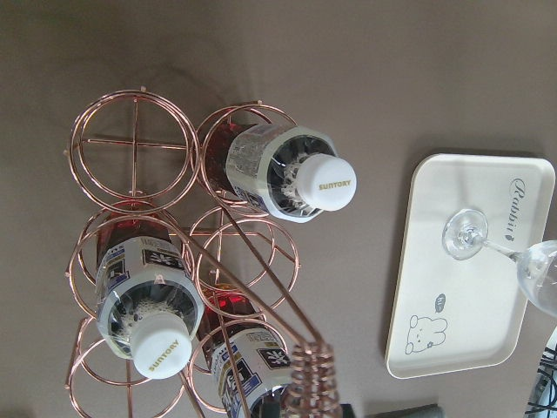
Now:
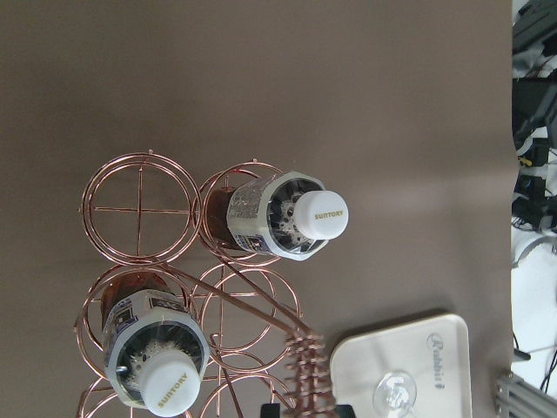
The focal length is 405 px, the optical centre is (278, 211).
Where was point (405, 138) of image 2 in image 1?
out of view
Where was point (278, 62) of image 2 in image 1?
out of view
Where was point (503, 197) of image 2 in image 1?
out of view
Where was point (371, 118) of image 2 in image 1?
out of view
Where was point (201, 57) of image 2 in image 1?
out of view
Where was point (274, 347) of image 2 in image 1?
hidden
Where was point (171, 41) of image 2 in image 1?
out of view
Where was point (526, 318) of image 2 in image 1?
out of view
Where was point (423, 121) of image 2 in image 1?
out of view
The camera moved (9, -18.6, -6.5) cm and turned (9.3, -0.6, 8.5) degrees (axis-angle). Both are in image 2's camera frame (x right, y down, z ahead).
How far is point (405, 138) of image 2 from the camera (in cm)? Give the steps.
In image 1: out of view, so can't triangulate
Depth by eye ~ 55.6 cm
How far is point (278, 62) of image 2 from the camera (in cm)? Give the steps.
In image 1: out of view, so can't triangulate
Depth by eye ~ 49.4 cm
